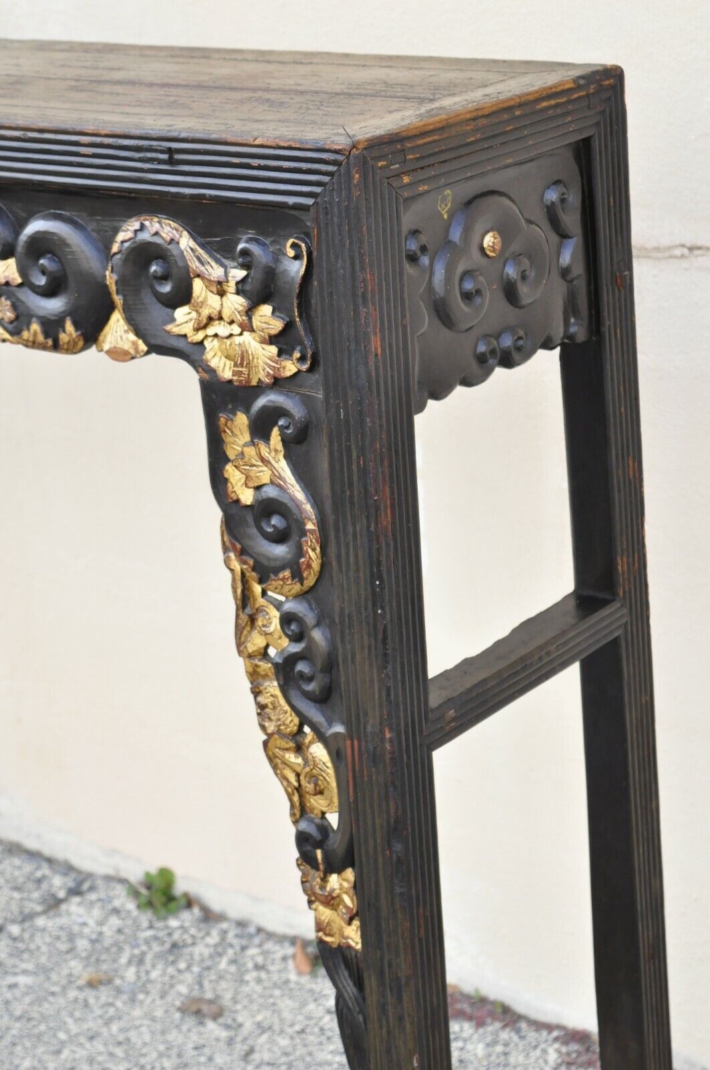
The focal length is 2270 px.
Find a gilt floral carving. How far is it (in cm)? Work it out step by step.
Location: (292, 752)
Endpoints: (221, 529), (349, 947)
Size in the image = √((349 − 221)² + (947 − 529)²) = 437 px
Real size ≈ 32.5 cm
Distance from the camera = focal length × real size / size in the image = 2270 × 32.5 / 437 = 168.8 cm
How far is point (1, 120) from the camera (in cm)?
168.6
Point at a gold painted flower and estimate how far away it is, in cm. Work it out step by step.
Location: (233, 332)
Endpoints: (192, 279), (278, 378)
Size in the image = √((278 − 192)² + (378 − 279)²) = 131 px
Real size ≈ 9.2 cm
Distance from the camera = focal length × real size / size in the image = 2270 × 9.2 / 131 = 159.4 cm
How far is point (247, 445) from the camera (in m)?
1.632
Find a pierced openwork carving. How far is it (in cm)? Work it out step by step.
Location: (292, 666)
Endpoints: (262, 396), (335, 944)
Size in the image = √((335 − 262)² + (944 − 396)²) = 553 px
Real size ≈ 40.8 cm
Distance from the camera = focal length × real size / size in the image = 2270 × 40.8 / 553 = 167.5 cm
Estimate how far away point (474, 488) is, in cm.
229.3
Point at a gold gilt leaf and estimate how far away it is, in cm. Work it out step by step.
Location: (242, 460)
Endpoints: (235, 414), (249, 504)
Size in the image = √((249 − 235)² + (504 − 414)²) = 91 px
Real size ≈ 6.6 cm
Distance from the camera = focal length × real size / size in the image = 2270 × 6.6 / 91 = 164.6 cm
